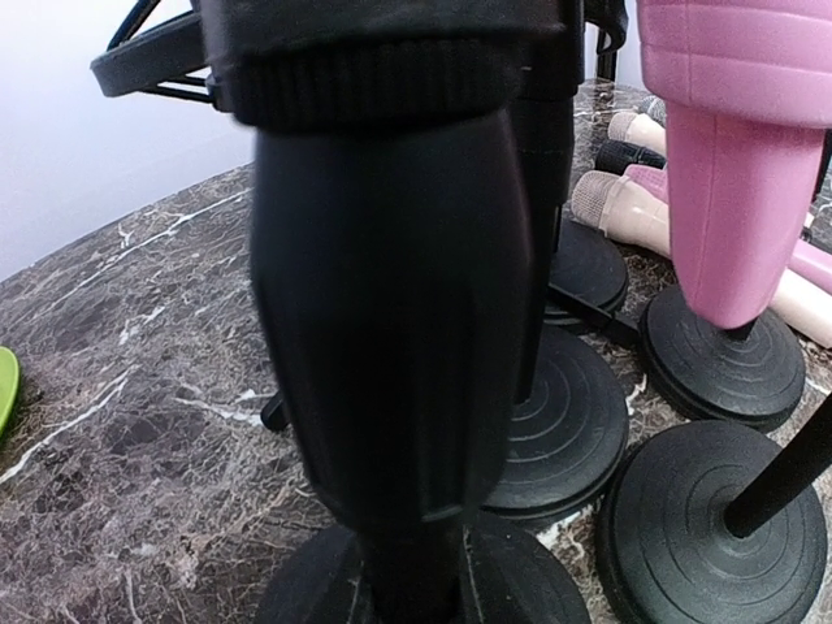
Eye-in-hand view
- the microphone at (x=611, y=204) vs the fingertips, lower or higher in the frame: higher
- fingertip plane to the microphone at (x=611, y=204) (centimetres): 22
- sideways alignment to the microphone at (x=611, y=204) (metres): right by 0.14
